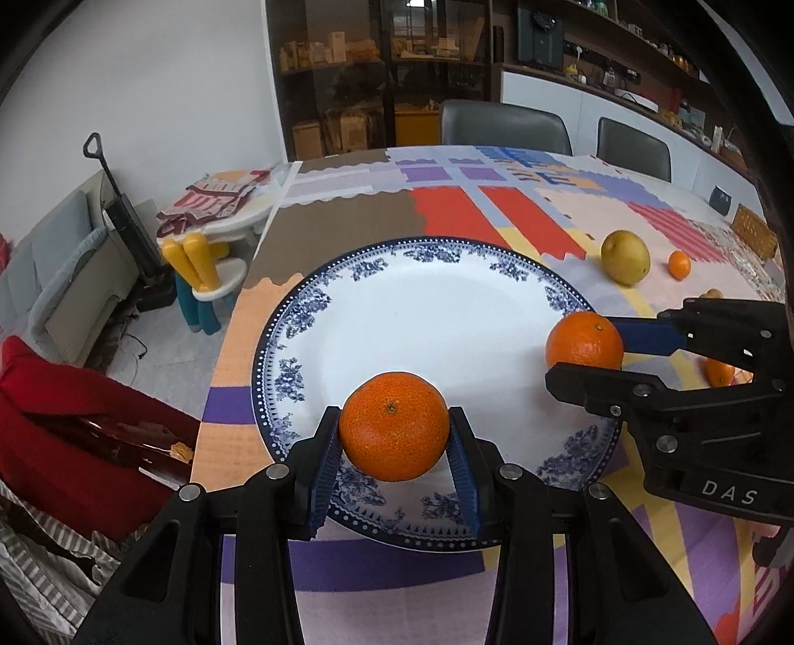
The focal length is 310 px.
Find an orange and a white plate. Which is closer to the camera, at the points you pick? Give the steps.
Orange: at (395, 419), depth ≈ 9.3 cm
White plate: at (464, 314), depth ≈ 19.2 cm
Comparison: 9.3 < 19.2
Closer to the camera: orange
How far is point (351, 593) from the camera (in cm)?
9.3
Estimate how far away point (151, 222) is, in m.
1.27
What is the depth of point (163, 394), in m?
1.00
